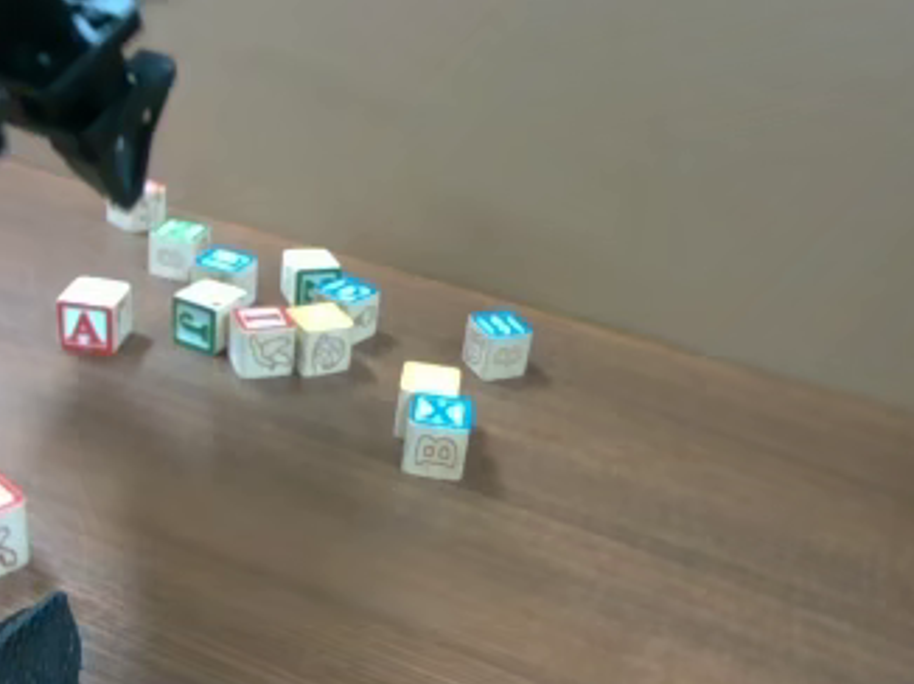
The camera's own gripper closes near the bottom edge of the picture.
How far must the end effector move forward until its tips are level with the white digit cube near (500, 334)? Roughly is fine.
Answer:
around 42 cm
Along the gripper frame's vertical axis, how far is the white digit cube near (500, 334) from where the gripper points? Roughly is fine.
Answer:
16 cm down
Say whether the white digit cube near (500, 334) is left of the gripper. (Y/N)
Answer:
Y
